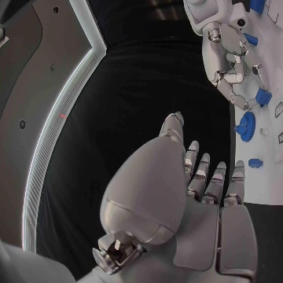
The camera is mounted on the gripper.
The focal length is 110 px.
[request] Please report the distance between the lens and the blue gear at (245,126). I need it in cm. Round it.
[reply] 16 cm
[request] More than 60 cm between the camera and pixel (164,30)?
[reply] yes
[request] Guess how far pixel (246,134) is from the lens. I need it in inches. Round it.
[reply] 6 in
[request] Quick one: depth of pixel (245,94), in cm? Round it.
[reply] 18 cm
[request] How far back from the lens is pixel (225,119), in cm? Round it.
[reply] 54 cm
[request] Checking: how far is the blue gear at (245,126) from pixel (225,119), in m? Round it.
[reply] 0.51 m
